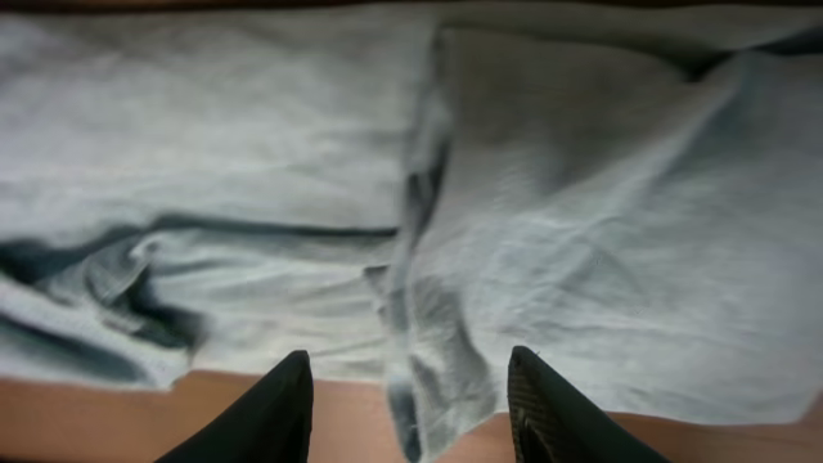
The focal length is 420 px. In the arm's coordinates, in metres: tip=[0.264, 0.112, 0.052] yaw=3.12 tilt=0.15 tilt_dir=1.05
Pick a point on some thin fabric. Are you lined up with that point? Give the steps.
Thin fabric: pixel (401, 188)
Where the gripper would land: (419, 252)
Offset right in the picture ~ -0.007 m
Offset up in the picture ~ 0.017 m
Picture right, in the arm's axes = (cos(yaw), sin(yaw)) = (cos(3.12), sin(3.12)) = (-1.000, 0.022)
Picture up, in the arm's axes = (-sin(yaw), cos(yaw)) = (-0.022, -1.000)
Move = offset right * picture right + offset up * picture up = -0.007 * (-1.000, 0.022) + 0.017 * (-0.022, -1.000) = (0.007, -0.017) m
Target = tip + move = (0.264, 0.112) + (0.007, -0.017) = (0.271, 0.095) m
Length of the move = sqrt(0.007**2 + (-0.017)**2) = 0.018 m
Lined up (within 0.02 m)? 0.018 < 0.02, so yes
